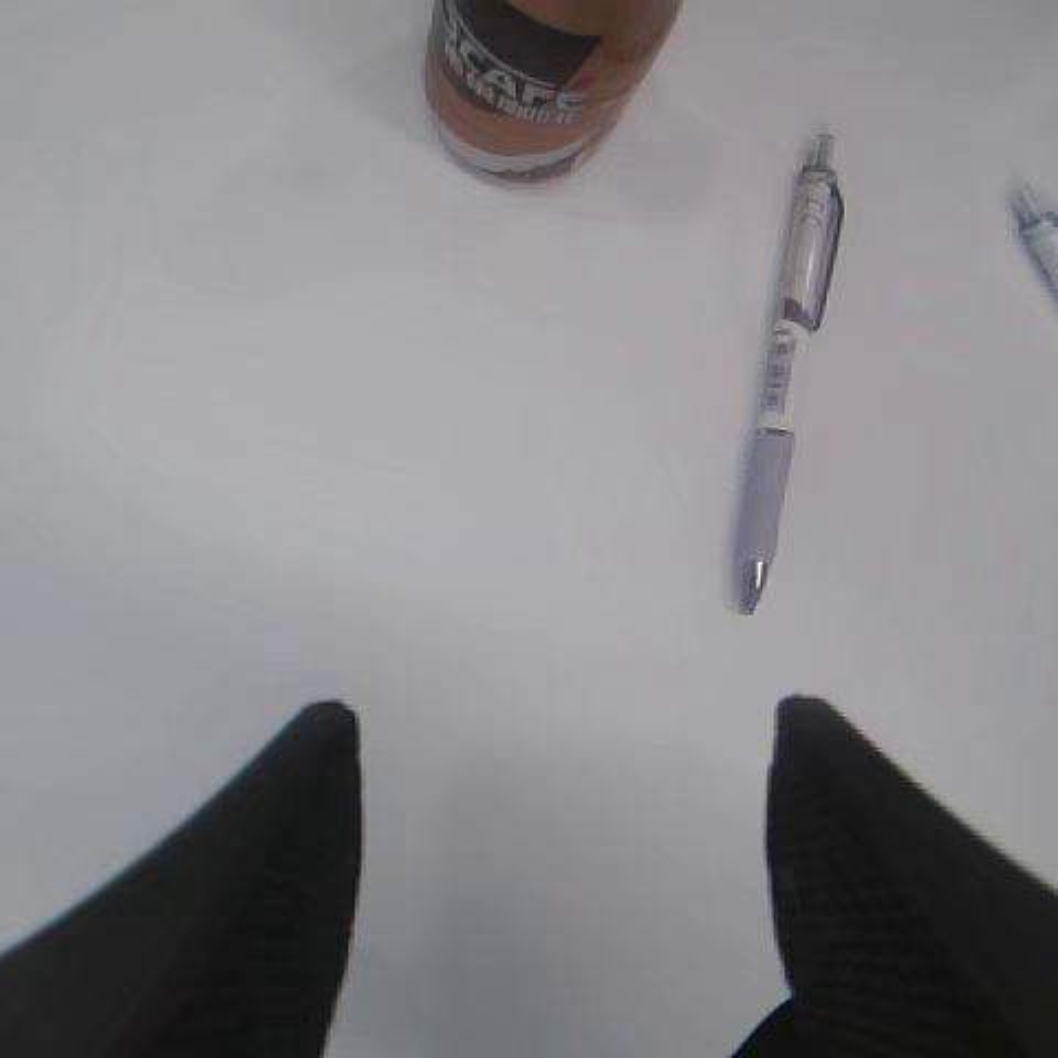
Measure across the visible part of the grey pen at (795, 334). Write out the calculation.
Real size ≈ 14.3 cm
Endpoints: (748, 614), (829, 138)
Size in pixels = √((829 − 748)² + (614 − 138)²) = 483 px
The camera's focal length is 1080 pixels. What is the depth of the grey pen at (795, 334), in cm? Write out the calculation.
Depth = focal length × real size ÷ size in pixels = 1080 × 14.3 ÷ 483 = 32.0 cm
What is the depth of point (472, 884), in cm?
28.7
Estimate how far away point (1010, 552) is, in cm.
32.7
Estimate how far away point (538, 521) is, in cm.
29.8
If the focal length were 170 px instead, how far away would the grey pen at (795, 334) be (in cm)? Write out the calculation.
Depth = focal length × real size ÷ size in pixels = 170 × 14.3 ÷ 483 = 5.0 cm
